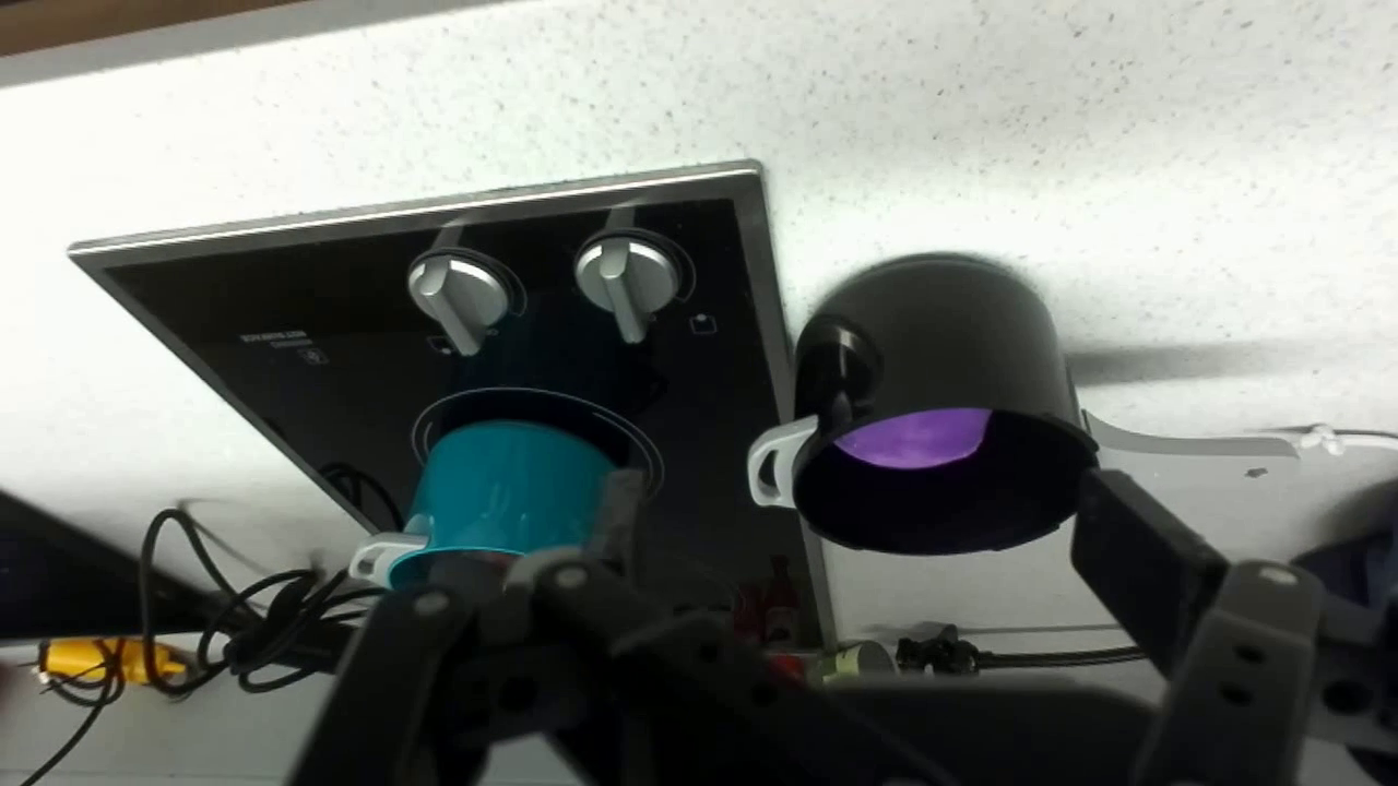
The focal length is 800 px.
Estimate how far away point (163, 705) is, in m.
0.818
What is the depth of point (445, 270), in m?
0.326
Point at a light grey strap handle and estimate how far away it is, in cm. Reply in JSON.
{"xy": [779, 443], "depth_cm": 30.5}
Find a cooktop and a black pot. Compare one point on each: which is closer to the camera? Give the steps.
Cooktop: pixel (570, 304), depth ~ 35.4 cm
Black pot: pixel (929, 358), depth ~ 27.7 cm
Comparison: 27.7 < 35.4
Answer: black pot
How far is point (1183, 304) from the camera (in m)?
0.336
